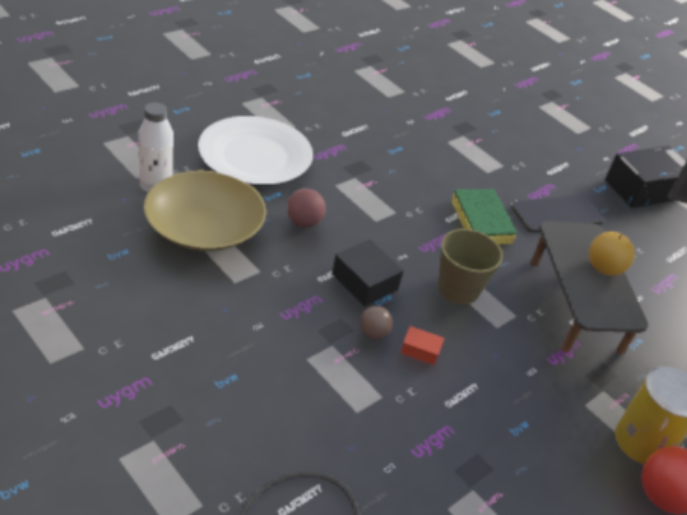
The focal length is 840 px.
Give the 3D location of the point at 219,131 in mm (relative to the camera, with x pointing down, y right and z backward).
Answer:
(-205, -201, -1370)

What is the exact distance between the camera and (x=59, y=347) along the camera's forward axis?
1.02 m

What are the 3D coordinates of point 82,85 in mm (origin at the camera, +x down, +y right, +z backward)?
(-288, -435, -1427)

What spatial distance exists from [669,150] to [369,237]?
0.60 metres

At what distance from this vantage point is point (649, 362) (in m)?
1.15

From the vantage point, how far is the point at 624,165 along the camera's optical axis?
55.65 inches

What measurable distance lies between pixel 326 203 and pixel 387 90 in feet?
1.23

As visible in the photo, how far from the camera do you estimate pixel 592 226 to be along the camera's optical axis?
1.25 meters

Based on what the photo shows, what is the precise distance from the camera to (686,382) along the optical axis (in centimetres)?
97.9

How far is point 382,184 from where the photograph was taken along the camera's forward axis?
1356 millimetres

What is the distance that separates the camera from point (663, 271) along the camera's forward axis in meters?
1.30

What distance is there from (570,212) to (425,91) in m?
0.40

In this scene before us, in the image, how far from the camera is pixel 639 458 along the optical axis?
3.314 ft

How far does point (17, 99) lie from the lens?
1370 millimetres

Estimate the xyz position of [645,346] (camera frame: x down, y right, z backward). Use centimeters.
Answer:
(12.6, 42.8, -117.3)
